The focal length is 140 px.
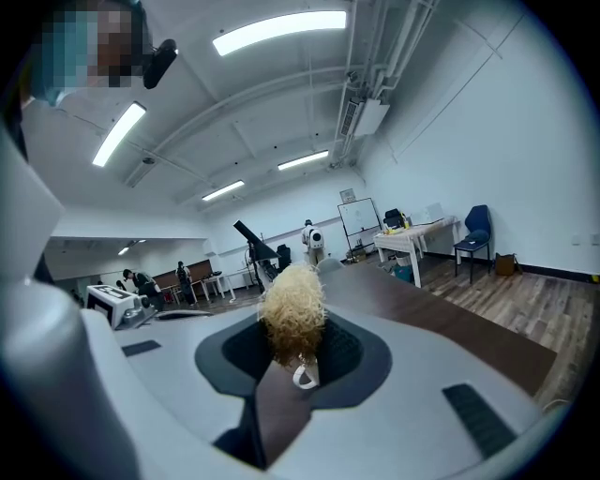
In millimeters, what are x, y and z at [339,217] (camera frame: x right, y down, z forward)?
(1342, -573, 4486)

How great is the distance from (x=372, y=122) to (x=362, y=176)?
88.57 inches

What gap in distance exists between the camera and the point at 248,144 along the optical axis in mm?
2724

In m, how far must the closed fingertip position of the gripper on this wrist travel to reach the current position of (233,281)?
5.323

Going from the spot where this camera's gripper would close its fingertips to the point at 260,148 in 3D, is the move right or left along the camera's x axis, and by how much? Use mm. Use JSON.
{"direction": "left", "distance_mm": 931}

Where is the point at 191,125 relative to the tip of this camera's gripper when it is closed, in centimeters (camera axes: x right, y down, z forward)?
(-191.0, -203.3, 166.6)

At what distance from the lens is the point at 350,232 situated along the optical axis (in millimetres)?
3847

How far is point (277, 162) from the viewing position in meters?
3.671

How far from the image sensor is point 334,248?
14.754 ft

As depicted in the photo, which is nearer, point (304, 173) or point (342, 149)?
point (342, 149)

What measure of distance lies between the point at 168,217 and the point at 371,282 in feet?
15.736

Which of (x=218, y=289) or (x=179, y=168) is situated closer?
(x=179, y=168)

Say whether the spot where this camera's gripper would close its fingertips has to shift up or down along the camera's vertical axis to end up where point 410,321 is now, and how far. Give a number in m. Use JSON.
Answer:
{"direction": "down", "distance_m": 0.202}

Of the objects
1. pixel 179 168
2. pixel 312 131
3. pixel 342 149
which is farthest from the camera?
pixel 342 149

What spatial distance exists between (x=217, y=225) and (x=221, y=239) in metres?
0.536

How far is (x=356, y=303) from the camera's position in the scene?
553mm

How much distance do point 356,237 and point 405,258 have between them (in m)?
2.504

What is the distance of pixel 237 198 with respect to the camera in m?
4.344

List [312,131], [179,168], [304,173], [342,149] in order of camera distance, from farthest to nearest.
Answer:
[304,173], [342,149], [312,131], [179,168]

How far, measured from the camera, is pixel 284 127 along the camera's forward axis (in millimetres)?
2627

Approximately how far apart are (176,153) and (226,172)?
144.2 centimetres

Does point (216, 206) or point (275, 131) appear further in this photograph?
point (216, 206)

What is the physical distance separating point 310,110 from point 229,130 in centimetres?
164.2

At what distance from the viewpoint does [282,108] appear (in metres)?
2.143

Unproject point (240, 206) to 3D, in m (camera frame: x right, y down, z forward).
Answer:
(-2.025, -1.002, 4.662)

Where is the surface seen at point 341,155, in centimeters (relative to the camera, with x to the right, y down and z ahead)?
(127.9, -239.2, 378.1)

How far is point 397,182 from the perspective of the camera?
8.804 feet
